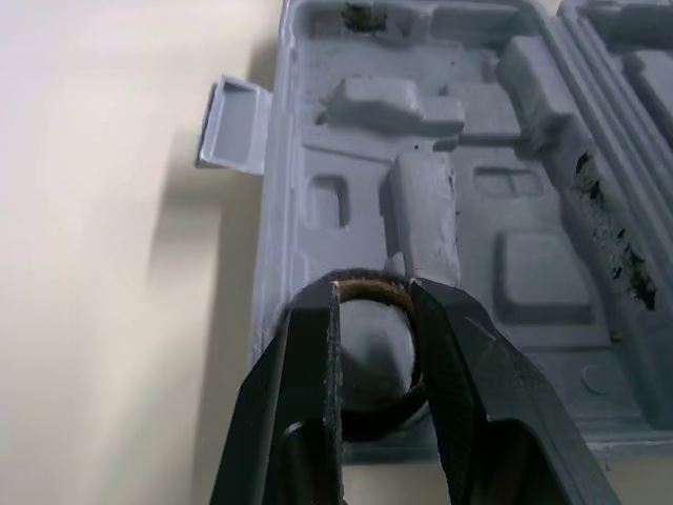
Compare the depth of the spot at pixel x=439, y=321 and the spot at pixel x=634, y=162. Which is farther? The spot at pixel x=634, y=162
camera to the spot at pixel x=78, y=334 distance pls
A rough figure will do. 4 in
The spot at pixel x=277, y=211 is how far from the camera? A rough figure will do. 5 in
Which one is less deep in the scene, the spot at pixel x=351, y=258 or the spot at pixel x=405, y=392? The spot at pixel x=405, y=392
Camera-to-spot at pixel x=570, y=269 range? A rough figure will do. 5 in
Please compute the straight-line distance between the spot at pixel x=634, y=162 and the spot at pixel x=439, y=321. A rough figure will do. 4 in
